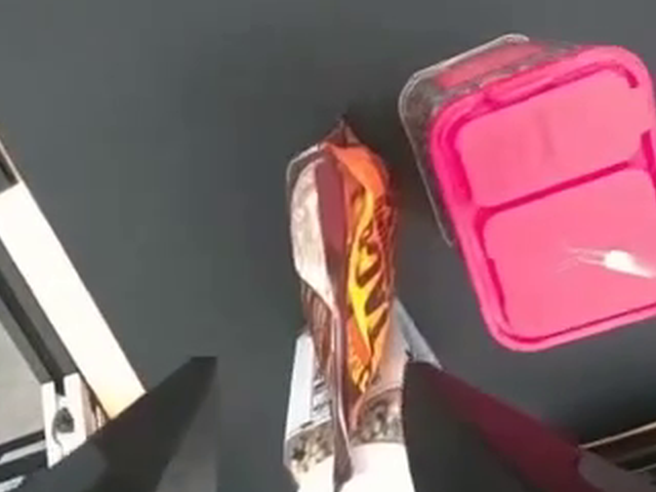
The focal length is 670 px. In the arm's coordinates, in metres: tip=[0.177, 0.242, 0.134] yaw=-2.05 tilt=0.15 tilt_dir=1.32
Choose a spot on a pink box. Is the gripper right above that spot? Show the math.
Pink box: pixel (529, 119)
Going straight down, the gripper lands at: (330, 253)
Offset right in the image ≈ 0.041 m
Offset up in the image ≈ 0.034 m
Image right, in the arm's axes = (cos(yaw), sin(yaw)) = (cos(-2.05), sin(-2.05)) = (-0.461, -0.887)
Image up, in the arm's axes = (-sin(yaw), cos(yaw)) = (0.887, -0.461)
Move = offset right × image right + offset up × image up = 0.041 × (-0.461, -0.887) + 0.034 × (0.887, -0.461) = (0.011, -0.052) m
Goal = tip + move = (0.177, 0.242) + (0.011, -0.052) = (0.188, 0.190) m
Distance to move = √(0.011² + (-0.052)²) = 0.053 m
Lined up (within 0.02 m)? 0.053 ≥ 0.02, so no
